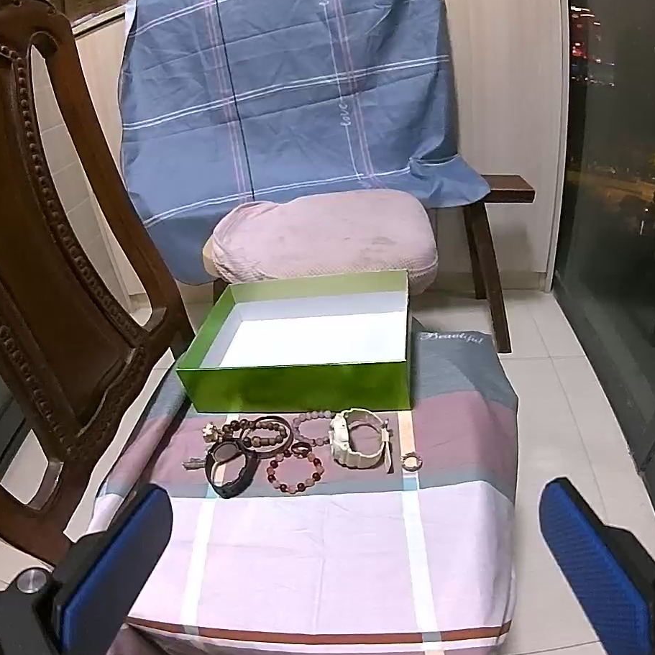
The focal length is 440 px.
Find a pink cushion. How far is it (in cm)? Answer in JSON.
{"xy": [350, 231], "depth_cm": 73.5}
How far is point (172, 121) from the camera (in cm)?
104.1
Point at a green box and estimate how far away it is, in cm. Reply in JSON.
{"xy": [270, 377], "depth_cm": 48.7}
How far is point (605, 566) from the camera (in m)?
0.071
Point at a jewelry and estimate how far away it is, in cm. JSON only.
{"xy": [346, 455], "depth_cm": 43.7}
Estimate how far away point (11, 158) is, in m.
0.312
